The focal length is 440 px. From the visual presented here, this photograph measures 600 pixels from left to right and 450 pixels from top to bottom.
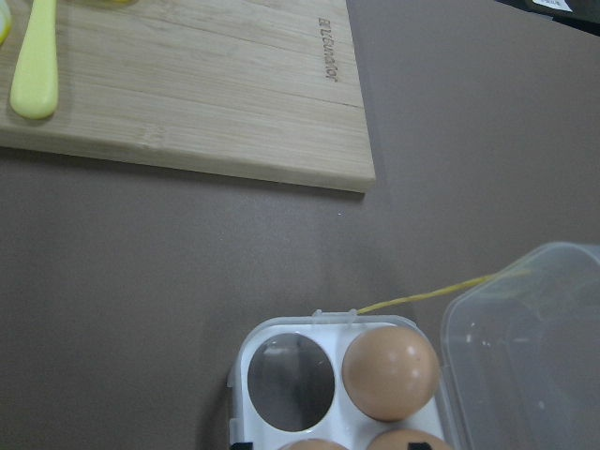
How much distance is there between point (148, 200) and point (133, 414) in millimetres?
114

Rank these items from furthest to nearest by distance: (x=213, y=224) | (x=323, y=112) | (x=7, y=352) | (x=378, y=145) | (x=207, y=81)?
1. (x=378, y=145)
2. (x=323, y=112)
3. (x=207, y=81)
4. (x=213, y=224)
5. (x=7, y=352)

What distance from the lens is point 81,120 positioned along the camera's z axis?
0.789 ft

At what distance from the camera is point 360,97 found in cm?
32.4

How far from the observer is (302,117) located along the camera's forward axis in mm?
296

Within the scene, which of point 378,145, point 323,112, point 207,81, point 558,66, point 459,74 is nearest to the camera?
point 207,81

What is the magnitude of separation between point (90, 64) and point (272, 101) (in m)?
0.113

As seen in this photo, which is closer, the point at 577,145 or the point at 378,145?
the point at 378,145

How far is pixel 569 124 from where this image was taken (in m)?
0.432

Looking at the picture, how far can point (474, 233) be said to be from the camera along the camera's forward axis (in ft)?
1.051

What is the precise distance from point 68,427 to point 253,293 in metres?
0.105

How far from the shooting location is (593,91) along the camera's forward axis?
0.480 metres

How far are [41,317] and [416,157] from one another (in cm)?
26.9

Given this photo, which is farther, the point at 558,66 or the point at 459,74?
the point at 558,66

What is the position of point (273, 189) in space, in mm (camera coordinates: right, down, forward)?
(-18, -24, 281)

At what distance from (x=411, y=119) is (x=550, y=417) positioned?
0.242 meters

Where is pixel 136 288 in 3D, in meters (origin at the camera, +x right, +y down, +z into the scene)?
(-0.085, 0.031, 0.225)

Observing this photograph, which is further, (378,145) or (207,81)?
(378,145)

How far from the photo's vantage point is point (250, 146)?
0.271 meters

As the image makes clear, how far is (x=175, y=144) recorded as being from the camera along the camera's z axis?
253 mm

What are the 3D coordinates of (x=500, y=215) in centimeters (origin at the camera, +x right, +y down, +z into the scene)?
(15.5, -1.0, 33.8)

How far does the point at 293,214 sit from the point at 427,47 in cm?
24.8

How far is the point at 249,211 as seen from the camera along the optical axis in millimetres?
268
